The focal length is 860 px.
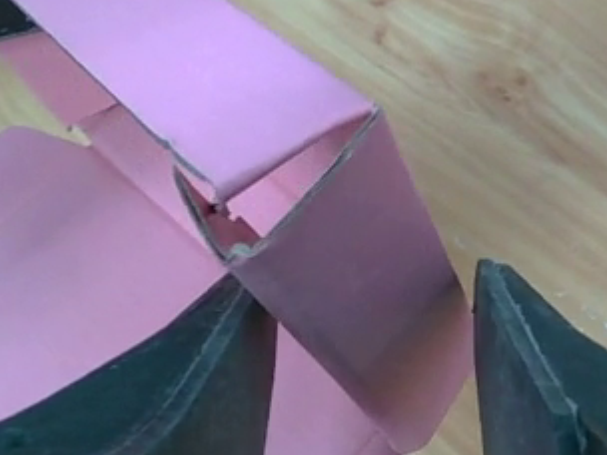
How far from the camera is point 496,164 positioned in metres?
0.404

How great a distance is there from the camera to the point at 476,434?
0.380 m

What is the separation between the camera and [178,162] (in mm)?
113

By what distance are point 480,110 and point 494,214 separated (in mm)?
53

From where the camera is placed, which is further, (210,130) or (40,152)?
(40,152)

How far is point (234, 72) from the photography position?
120 millimetres

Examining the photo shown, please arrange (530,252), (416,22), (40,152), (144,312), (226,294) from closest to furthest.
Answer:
(226,294) → (144,312) → (40,152) → (530,252) → (416,22)

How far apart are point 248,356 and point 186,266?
8.4 cm

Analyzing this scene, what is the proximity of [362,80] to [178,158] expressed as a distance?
1.096ft

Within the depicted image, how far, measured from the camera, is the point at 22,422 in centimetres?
8.5

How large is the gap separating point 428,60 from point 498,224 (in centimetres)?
9.3

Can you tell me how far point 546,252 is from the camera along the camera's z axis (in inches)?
15.24

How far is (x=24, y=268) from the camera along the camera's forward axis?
0.721 feet

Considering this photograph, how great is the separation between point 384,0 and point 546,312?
35.3 centimetres

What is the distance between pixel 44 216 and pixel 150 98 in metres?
0.118

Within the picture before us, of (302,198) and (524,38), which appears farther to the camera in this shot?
(524,38)

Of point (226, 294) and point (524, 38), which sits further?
point (524, 38)

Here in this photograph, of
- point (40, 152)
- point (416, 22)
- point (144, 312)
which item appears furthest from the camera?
point (416, 22)

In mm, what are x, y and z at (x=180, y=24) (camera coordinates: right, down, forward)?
(-18, -30, 127)

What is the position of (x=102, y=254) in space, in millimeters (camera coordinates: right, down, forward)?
(-49, 6, 216)

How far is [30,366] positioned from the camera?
0.675 ft

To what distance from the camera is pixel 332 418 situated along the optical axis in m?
0.170

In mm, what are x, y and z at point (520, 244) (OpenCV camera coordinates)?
(101, 8, 392)
